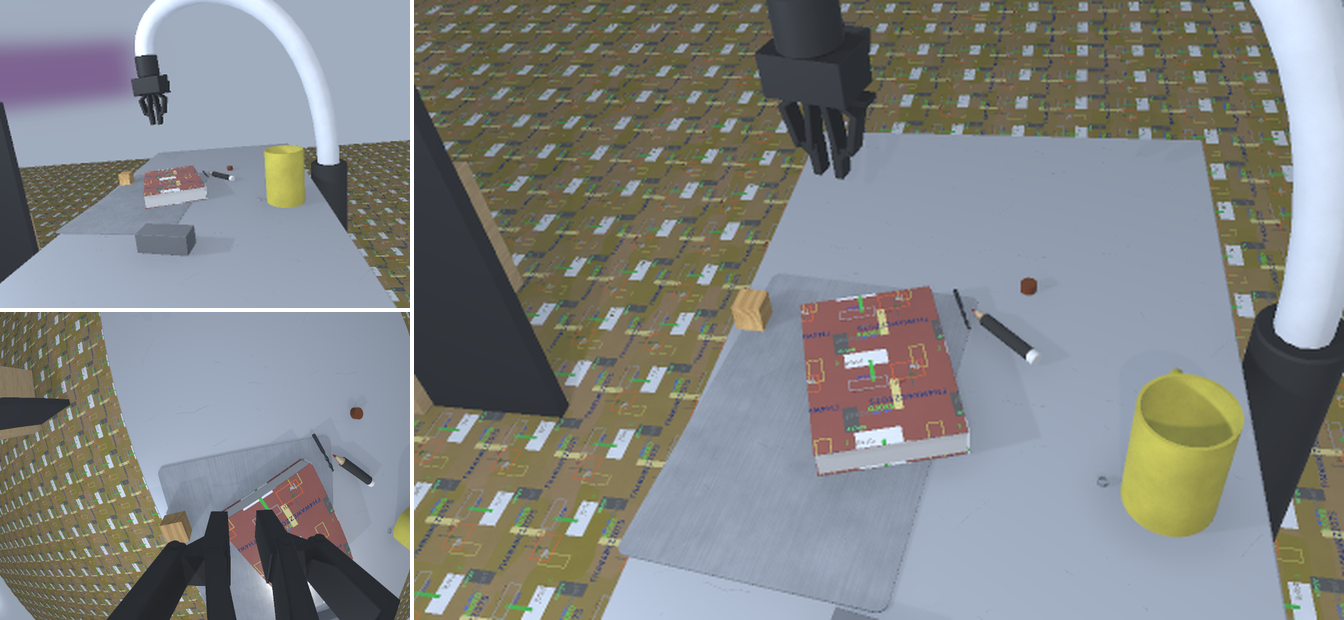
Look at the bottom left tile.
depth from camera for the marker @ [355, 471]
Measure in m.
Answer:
0.232 metres
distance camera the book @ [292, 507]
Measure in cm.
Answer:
23.3 centimetres
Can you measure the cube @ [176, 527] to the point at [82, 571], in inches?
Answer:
78.7 inches
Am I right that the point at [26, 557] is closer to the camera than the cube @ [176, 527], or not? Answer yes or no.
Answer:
no
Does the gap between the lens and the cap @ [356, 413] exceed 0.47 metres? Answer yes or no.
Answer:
no
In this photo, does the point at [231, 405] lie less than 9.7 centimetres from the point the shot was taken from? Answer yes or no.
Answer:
no
